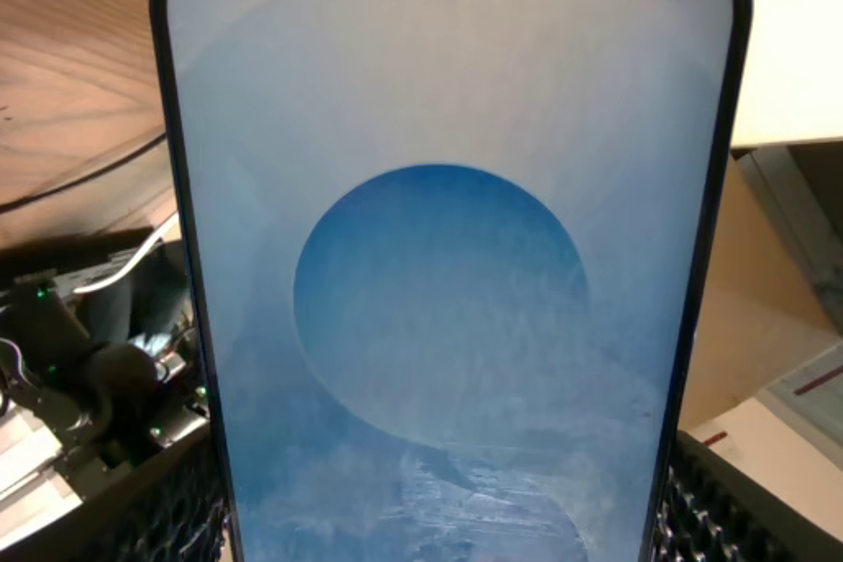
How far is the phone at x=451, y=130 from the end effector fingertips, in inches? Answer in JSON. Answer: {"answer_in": 2}
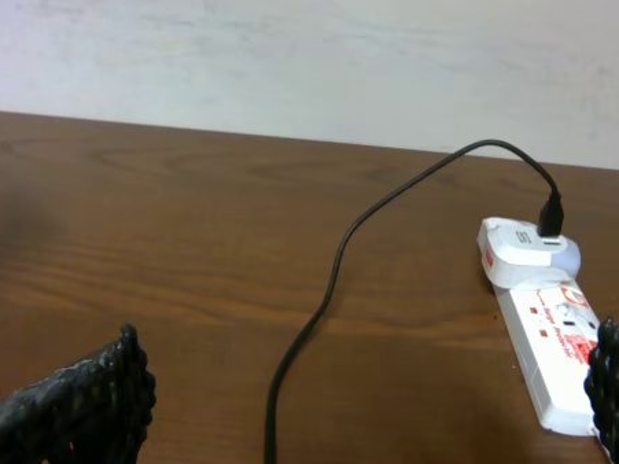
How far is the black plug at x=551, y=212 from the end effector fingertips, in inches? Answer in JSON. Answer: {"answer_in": 11}
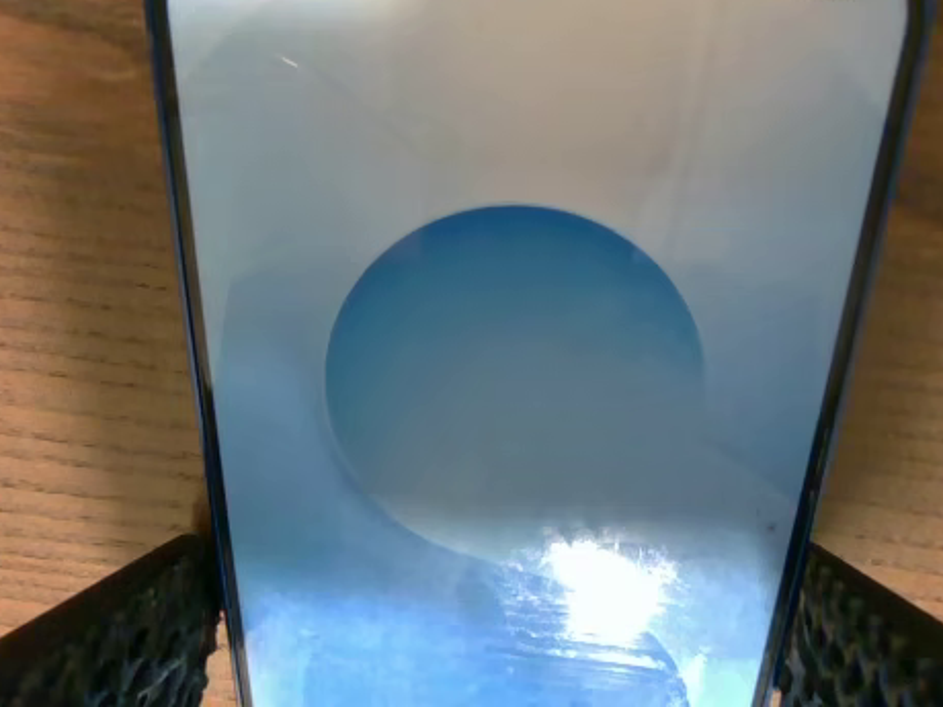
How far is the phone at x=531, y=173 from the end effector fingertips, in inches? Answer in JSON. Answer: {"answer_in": 2}
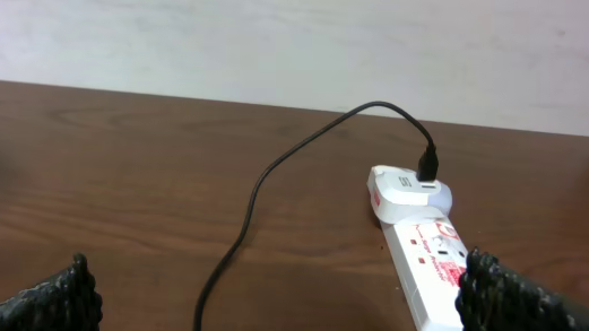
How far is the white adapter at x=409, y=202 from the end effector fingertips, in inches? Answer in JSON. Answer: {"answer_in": 11}
